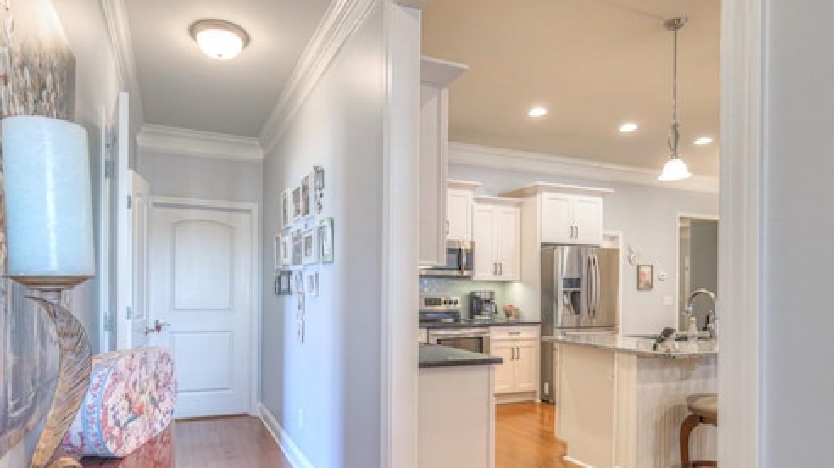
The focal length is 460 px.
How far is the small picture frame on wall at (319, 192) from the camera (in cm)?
282.3
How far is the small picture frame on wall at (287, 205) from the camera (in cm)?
357.2
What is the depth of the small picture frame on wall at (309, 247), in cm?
300.6
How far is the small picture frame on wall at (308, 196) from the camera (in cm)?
305.1
